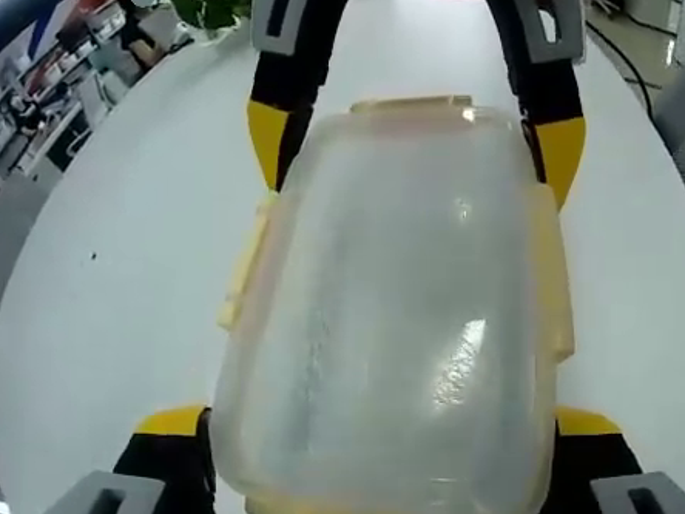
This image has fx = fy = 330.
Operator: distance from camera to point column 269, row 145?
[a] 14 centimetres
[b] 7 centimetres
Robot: a
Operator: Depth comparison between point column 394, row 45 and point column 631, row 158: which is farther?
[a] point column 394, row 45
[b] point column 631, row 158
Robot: a
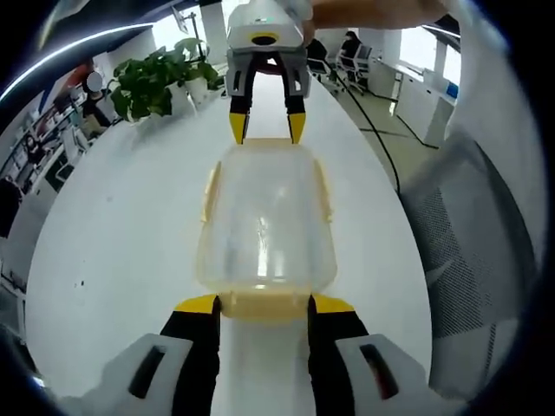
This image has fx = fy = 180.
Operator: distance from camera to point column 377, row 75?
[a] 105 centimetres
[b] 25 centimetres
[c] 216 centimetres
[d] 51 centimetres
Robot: c
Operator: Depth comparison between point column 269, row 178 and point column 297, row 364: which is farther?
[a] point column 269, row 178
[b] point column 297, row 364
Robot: a
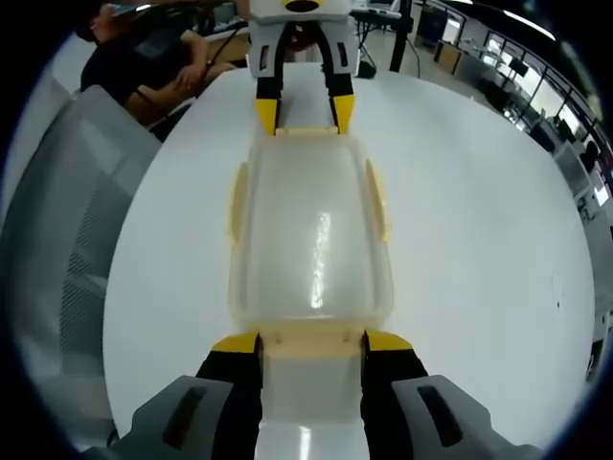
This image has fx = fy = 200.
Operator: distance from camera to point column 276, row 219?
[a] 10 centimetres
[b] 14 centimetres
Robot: b
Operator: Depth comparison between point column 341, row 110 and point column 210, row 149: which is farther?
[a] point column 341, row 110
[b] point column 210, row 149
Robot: b
